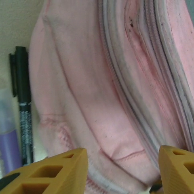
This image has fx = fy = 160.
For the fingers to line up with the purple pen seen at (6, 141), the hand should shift 9.7 centimetres left.
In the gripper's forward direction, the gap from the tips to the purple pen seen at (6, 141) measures 3.1 centimetres.
